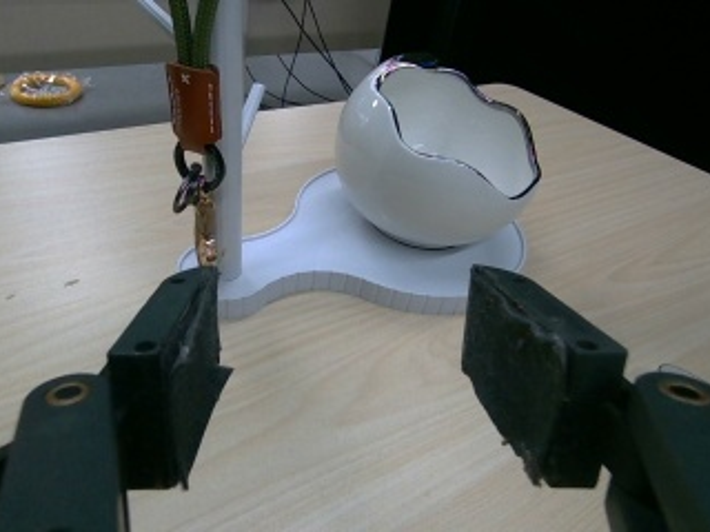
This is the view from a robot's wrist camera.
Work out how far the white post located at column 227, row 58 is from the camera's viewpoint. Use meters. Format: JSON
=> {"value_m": 0.200}
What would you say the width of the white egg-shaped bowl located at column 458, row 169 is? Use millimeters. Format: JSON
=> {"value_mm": 122}
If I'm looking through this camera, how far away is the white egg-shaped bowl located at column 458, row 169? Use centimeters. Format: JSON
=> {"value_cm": 25.8}
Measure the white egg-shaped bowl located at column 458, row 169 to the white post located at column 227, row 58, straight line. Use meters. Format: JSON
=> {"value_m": 0.134}
